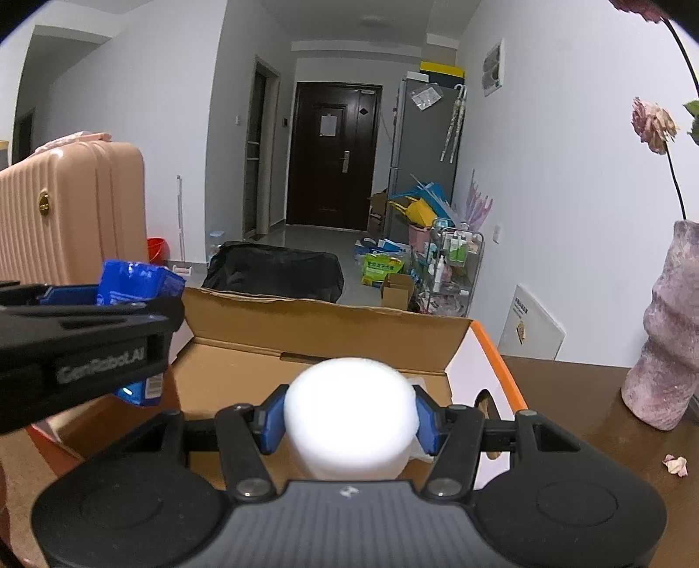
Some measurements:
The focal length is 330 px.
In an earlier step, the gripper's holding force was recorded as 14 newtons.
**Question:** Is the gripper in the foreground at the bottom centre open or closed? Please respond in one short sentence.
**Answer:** The gripper is closed around a round white object.

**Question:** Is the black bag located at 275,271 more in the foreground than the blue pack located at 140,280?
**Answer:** no

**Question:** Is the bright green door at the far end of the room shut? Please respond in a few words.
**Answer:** The door is dark brown, and it is shut.

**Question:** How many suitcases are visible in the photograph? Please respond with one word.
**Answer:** One

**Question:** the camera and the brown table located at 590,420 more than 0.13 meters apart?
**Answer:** yes

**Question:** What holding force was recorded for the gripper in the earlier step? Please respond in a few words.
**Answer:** 14 newtons

